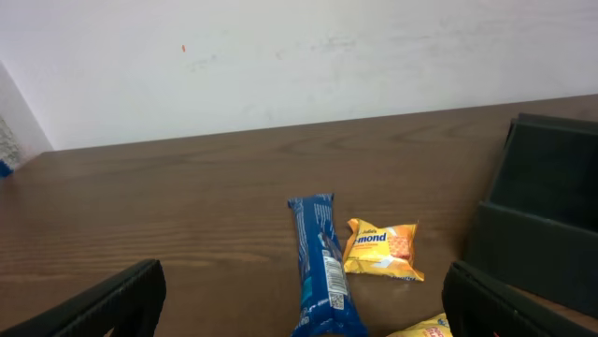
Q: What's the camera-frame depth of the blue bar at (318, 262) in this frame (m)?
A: 0.259 metres.
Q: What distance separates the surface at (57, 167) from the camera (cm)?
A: 57.2 centimetres.
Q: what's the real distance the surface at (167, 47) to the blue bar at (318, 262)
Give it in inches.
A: 19.1 inches.
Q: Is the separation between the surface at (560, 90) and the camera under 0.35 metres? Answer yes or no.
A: No.
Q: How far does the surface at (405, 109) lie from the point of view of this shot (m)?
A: 0.604 metres.
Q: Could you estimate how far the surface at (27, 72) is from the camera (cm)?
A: 57.0 centimetres.
